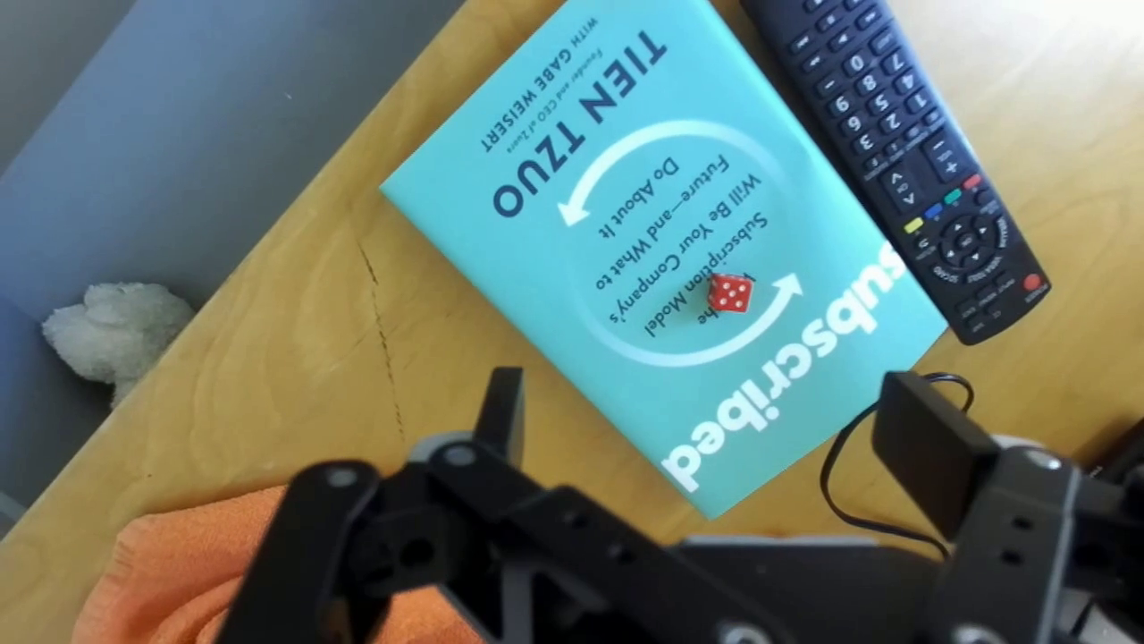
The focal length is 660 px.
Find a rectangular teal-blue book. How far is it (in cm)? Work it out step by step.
Location: (621, 177)
Edges: (509, 60), (857, 412)
Apparent span = √((857 - 509)² + (412 - 60)²) = 495 px
Actual span ≈ 23.4 cm
Distance from the camera = focal length · actual span / apparent span = 660 · 23.4 / 495 = 31.2 cm
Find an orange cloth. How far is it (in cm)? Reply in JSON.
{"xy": [164, 591], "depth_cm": 35.0}
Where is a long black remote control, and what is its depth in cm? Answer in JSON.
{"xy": [836, 38], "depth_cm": 28.7}
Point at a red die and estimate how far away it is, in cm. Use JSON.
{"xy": [728, 296], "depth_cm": 30.8}
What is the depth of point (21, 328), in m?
0.531
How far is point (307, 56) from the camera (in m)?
0.512
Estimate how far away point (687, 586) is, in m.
0.076
